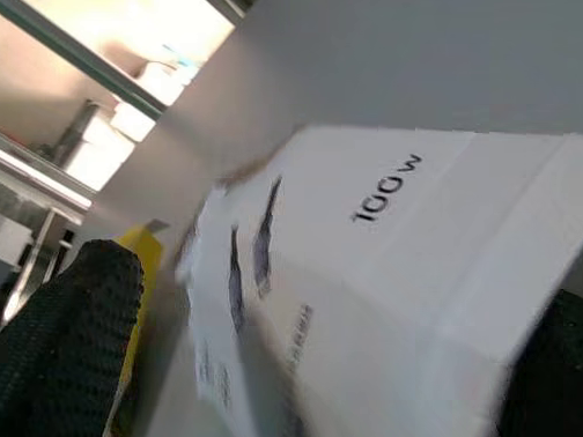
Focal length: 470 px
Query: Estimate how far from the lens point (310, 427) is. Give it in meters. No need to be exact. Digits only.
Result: 0.09
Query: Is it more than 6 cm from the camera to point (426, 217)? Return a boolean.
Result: True
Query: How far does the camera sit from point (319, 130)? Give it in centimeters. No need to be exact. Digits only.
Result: 15
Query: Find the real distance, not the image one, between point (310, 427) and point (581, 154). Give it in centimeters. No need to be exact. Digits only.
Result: 7
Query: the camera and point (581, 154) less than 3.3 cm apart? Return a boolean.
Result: False
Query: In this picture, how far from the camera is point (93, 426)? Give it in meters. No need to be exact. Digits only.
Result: 0.07
